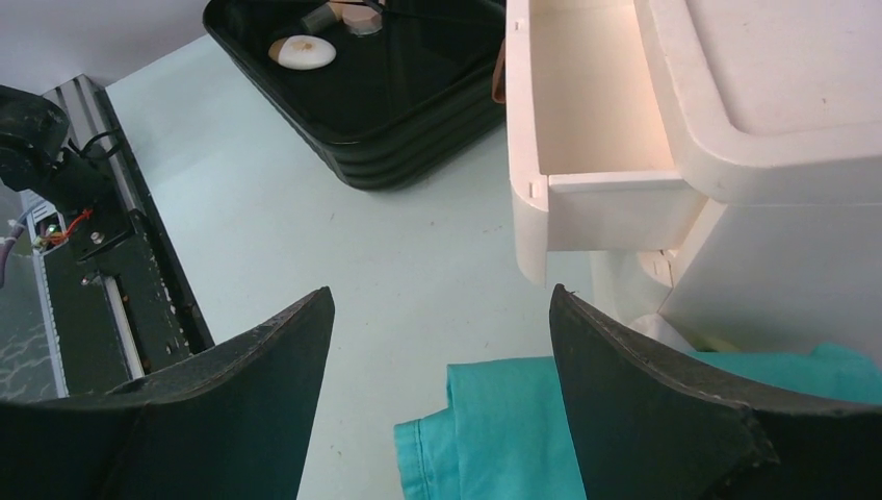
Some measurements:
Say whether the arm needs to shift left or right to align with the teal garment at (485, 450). From what I can see, right.
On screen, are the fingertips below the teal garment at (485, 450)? No.
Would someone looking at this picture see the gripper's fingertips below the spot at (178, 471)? No.
